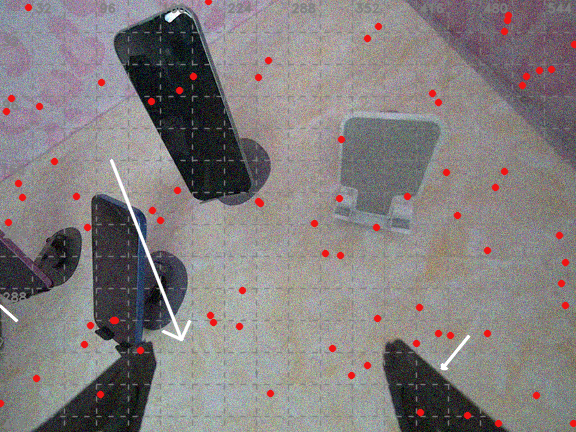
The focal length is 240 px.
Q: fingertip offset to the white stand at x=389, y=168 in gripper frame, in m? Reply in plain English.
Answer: About 0.097 m right, 0.035 m up and 0.120 m forward.
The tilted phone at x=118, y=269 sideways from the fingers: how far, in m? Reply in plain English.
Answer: Looks like 0.143 m left.
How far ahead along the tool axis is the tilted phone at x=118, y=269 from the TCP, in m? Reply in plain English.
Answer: About 0.130 m, forward only.
